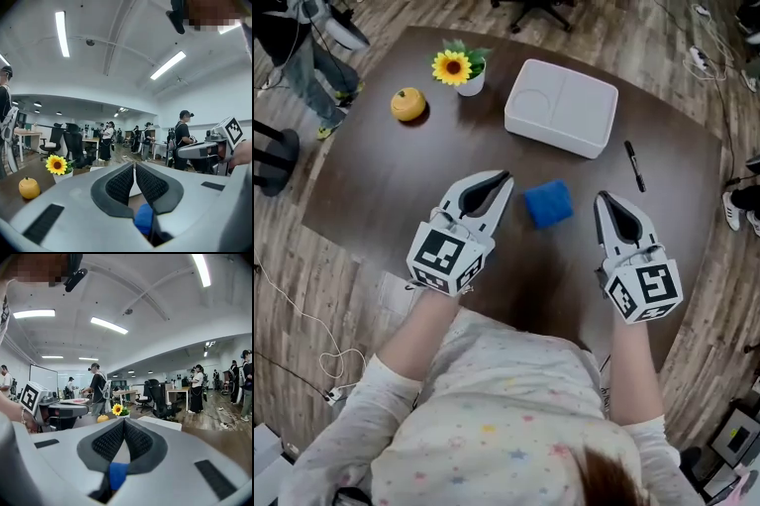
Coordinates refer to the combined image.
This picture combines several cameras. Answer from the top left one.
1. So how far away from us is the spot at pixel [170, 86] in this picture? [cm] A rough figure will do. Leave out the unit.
248
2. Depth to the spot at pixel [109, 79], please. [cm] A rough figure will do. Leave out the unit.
271
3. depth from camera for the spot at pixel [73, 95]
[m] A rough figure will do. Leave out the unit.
2.28
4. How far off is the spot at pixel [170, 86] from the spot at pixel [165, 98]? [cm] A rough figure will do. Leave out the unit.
74
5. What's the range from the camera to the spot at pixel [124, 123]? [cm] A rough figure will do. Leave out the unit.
513
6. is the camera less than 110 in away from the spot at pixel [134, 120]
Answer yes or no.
No
